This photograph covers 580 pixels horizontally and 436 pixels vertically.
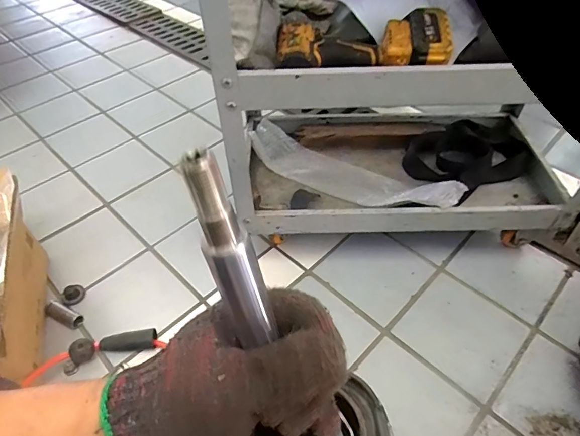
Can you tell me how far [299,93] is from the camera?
62.6cm

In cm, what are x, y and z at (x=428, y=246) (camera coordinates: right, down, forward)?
(33.1, 6.9, 95.5)

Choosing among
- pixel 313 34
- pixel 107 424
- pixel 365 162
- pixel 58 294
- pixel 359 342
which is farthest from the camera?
pixel 365 162

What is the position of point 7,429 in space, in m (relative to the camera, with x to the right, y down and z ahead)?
(-0.155, 0.116, 0.219)

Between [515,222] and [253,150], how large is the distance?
0.621 meters

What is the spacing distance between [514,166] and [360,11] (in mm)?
575

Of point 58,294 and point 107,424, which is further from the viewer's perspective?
point 58,294

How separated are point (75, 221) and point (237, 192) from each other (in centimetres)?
50.2

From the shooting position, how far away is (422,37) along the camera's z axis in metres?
0.612

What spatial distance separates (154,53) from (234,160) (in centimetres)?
124.5

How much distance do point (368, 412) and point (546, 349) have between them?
61.8 cm

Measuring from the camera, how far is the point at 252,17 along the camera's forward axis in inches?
25.68

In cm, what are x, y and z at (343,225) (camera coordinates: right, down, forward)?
(11.3, 1.5, 84.2)

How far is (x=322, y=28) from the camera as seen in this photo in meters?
0.750

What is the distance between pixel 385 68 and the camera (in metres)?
0.630

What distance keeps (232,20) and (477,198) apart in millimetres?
666

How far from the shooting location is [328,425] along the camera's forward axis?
254mm

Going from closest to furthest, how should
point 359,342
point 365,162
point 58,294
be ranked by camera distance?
point 359,342 → point 58,294 → point 365,162

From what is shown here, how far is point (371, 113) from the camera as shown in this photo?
1059 mm

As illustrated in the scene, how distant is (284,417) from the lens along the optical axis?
0.750ft

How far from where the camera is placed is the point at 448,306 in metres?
0.855

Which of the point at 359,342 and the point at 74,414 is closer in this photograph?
the point at 74,414

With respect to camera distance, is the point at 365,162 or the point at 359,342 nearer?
the point at 359,342
